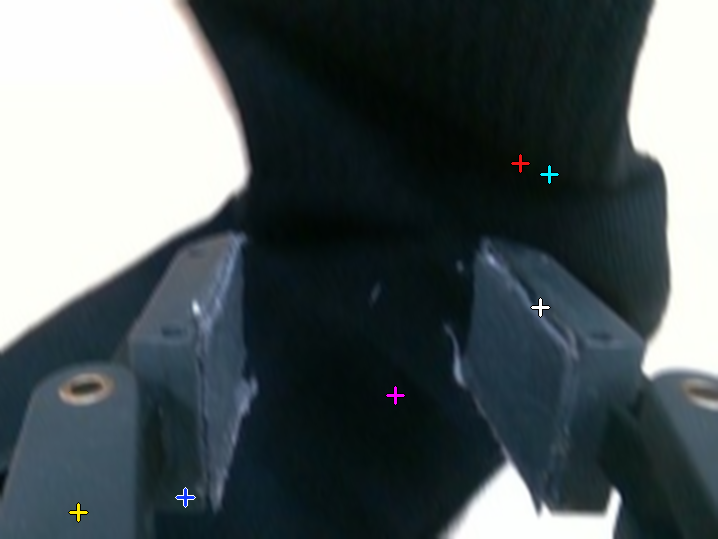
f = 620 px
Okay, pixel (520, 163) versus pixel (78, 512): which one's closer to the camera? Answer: pixel (78, 512)
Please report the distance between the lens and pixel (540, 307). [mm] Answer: 78 mm
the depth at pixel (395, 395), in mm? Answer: 124 mm
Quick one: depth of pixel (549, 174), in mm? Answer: 102 mm
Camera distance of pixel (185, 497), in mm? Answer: 72 mm
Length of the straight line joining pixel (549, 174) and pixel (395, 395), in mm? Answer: 52 mm
